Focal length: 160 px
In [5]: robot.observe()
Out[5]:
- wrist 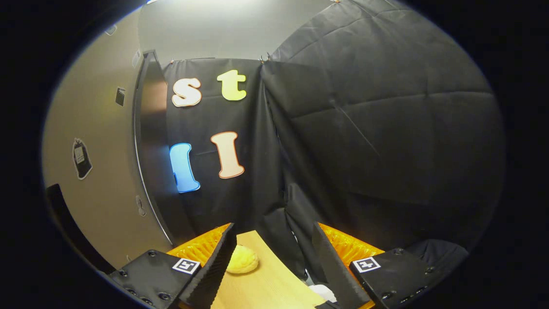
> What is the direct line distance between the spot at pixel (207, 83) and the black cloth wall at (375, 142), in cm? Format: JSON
{"answer_cm": 59}
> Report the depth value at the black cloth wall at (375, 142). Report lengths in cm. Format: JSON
{"answer_cm": 24}
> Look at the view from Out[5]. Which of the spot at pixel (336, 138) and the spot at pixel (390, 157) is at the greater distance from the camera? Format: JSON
{"answer": "spot at pixel (336, 138)"}
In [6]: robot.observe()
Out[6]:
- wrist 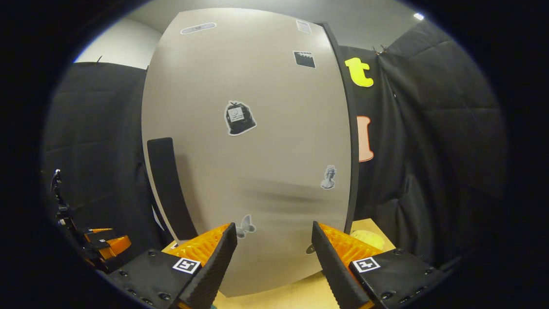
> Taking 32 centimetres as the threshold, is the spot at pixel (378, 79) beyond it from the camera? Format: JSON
{"answer": true}
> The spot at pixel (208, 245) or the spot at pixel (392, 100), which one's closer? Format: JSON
{"answer": "spot at pixel (208, 245)"}
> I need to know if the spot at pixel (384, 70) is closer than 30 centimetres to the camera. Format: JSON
{"answer": false}
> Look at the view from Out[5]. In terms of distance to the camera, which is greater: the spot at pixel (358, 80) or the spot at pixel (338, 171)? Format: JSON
{"answer": "spot at pixel (338, 171)"}
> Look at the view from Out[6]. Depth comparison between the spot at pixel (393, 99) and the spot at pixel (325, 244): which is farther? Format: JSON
{"answer": "spot at pixel (393, 99)"}
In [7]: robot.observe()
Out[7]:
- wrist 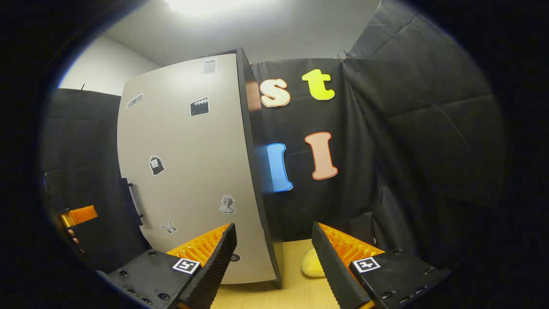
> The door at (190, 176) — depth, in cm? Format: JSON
{"answer_cm": 29}
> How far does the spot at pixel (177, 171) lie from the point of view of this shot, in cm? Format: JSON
{"answer_cm": 29}
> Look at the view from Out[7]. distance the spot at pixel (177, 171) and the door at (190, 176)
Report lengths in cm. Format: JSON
{"answer_cm": 4}
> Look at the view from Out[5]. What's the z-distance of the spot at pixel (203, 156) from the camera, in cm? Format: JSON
{"answer_cm": 49}
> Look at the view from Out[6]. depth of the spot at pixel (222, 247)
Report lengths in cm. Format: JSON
{"answer_cm": 9}
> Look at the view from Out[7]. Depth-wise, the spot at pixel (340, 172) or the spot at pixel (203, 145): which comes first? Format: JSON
{"answer": "spot at pixel (203, 145)"}
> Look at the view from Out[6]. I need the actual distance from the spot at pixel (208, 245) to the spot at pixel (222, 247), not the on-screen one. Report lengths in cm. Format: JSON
{"answer_cm": 1}
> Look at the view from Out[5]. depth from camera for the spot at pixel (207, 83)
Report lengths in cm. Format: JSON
{"answer_cm": 51}
